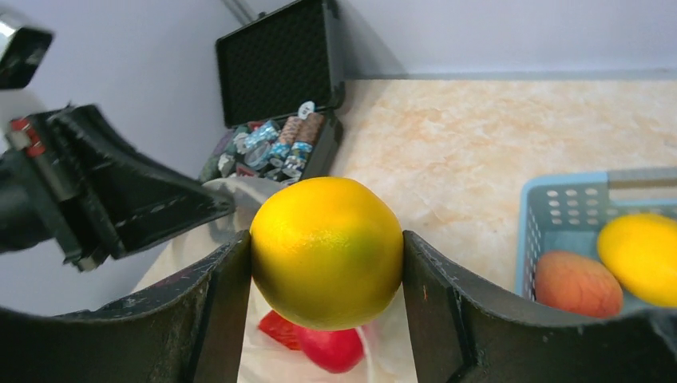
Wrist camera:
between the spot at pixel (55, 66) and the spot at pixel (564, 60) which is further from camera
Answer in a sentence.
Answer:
Comparing the spot at pixel (55, 66) with the spot at pixel (564, 60), the object at greater depth is the spot at pixel (55, 66).
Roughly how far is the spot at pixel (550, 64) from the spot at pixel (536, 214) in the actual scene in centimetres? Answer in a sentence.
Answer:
In the real scene, the spot at pixel (550, 64) and the spot at pixel (536, 214) are separated by 27.8 cm, point to point.
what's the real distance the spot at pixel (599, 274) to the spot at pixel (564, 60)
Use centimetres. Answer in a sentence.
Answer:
Measured point to point, the spot at pixel (599, 274) and the spot at pixel (564, 60) are 33.4 cm apart.
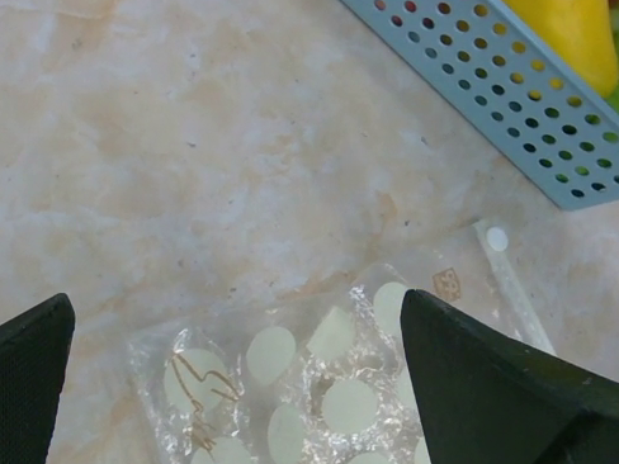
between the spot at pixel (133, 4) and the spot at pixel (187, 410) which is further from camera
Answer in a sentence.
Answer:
Comparing the spot at pixel (133, 4) with the spot at pixel (187, 410), the object at greater depth is the spot at pixel (133, 4).
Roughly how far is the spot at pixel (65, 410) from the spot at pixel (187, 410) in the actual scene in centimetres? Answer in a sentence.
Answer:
In the real scene, the spot at pixel (65, 410) and the spot at pixel (187, 410) are separated by 5.9 cm, point to point.
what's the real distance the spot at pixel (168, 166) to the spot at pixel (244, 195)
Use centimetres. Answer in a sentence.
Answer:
Measured point to point, the spot at pixel (168, 166) and the spot at pixel (244, 195) are 4.6 cm apart.
